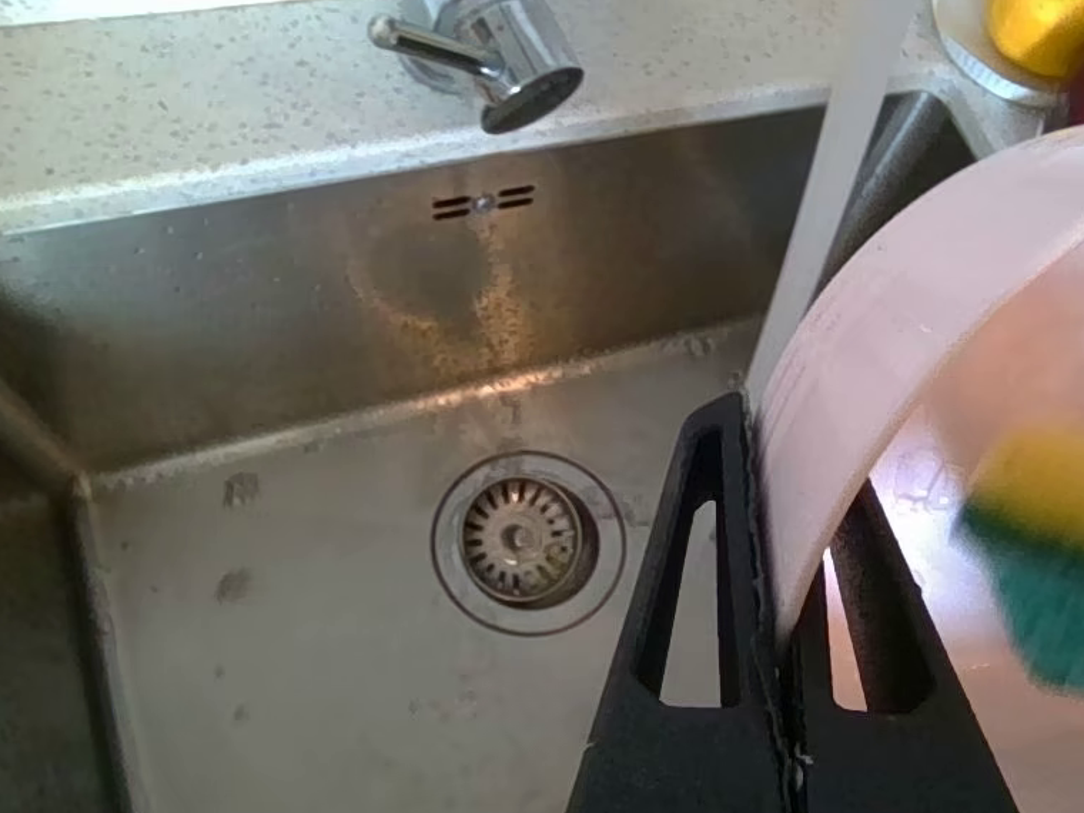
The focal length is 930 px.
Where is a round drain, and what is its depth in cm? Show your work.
Position in the image: (528, 541)
Edges: (432, 543), (624, 543)
Span in pixels = 624 - 432 = 192 px
True span: about 11.9 cm
Distance = focal length * true span / span in pixels = 930 * 11.9 / 192 = 57.6 cm
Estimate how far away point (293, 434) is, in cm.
57.9
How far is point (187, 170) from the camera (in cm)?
39.0
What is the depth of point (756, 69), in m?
0.48
